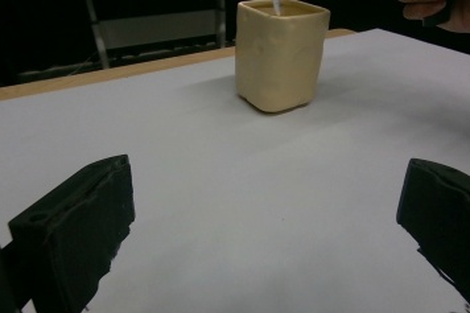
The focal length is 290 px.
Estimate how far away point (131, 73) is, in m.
0.480
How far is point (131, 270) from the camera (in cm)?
18.7
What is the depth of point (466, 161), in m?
0.291
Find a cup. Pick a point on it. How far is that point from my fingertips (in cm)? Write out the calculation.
Where the fingertips would meet: at (263, 177), depth ~ 11.4 cm
Cup: at (280, 40), depth ~ 29.0 cm
Ahead = object depth - fingertip depth = 29.0 - 11.4 = 17.6 cm
Right of the fingertips ~ 3.2 cm
Down from the fingertips ~ -12.7 cm
Distance = sqrt(ahead**2 + right**2 + down**2) = sqrt(17.6**2 + 3.2**2 + (-12.7)**2) = 21.9 cm
